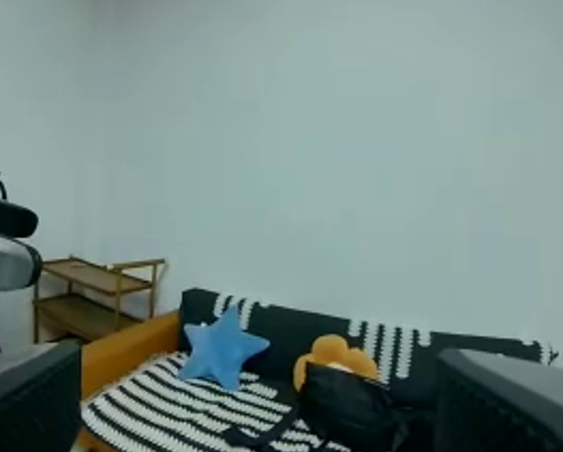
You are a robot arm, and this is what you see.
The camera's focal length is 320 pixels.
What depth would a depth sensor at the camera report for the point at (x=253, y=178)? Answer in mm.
Approximately 1350 millimetres.
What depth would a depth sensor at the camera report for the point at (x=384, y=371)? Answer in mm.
Approximately 1105 millimetres.
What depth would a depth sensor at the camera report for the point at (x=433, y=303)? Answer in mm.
Approximately 1130 millimetres.
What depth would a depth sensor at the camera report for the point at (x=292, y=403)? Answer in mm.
Approximately 1065 millimetres.
